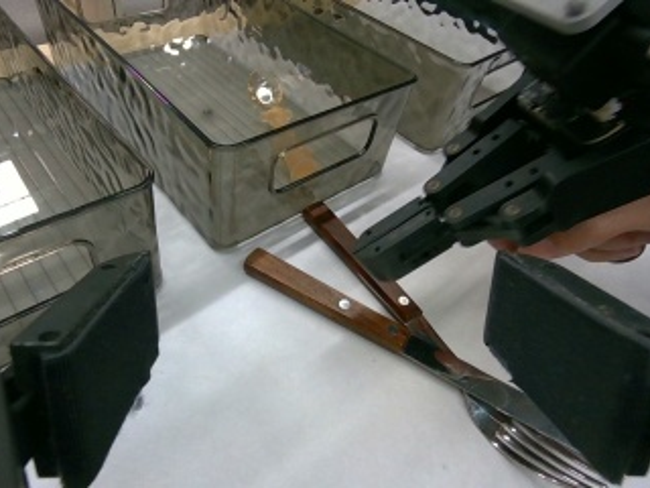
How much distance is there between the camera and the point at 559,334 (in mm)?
81

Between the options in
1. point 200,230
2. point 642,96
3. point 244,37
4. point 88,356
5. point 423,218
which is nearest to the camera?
point 88,356

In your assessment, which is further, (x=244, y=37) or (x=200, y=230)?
(x=244, y=37)

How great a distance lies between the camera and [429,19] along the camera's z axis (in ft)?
1.54

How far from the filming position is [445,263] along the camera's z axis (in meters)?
0.28

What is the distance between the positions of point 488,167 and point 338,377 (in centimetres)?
12.1

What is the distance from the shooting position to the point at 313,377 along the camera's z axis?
0.22 meters

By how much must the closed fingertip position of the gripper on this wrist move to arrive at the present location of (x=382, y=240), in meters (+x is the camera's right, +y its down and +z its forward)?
(0.026, -0.009, 0.090)

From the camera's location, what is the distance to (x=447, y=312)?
10.21 inches

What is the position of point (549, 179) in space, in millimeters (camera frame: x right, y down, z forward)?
(83, -24, 170)

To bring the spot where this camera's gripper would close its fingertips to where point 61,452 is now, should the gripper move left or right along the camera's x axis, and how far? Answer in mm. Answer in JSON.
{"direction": "left", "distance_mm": 40}

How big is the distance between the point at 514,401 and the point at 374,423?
0.07 m

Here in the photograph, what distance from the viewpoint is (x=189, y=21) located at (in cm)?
42.0

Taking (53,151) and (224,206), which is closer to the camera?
(224,206)

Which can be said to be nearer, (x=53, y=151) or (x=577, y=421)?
(x=577, y=421)

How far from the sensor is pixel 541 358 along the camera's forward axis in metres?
0.09

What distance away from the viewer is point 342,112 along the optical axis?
24.6 centimetres

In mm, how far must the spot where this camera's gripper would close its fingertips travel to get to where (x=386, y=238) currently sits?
93

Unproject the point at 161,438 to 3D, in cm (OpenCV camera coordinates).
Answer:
(-7.1, 8.4, 18.5)

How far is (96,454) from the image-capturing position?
0.07 metres

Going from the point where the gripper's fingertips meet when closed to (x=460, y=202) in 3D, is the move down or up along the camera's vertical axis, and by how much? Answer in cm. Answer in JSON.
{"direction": "up", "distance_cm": 2.5}

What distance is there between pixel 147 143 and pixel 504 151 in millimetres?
203

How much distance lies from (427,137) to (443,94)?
3.7cm

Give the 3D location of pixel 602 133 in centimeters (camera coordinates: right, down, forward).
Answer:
(9.8, -3.9, 16.5)

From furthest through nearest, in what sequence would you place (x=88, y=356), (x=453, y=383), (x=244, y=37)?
(x=244, y=37)
(x=453, y=383)
(x=88, y=356)

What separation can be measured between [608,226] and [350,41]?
0.21 metres

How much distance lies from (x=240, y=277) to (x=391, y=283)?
0.09m
